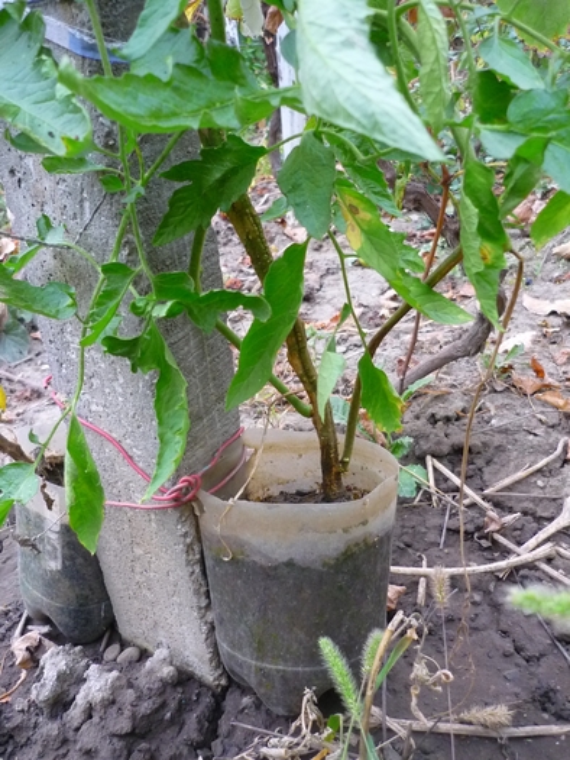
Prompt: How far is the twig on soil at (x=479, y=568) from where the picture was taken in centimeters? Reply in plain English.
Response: Roughly 94.7 cm.

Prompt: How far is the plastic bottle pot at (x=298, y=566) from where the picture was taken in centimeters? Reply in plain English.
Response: Roughly 78.7 cm.

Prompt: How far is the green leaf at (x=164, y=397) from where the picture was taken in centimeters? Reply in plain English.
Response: Roughly 66.0 cm.

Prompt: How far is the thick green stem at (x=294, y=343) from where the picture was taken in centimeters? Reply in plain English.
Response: Roughly 78.0 cm.

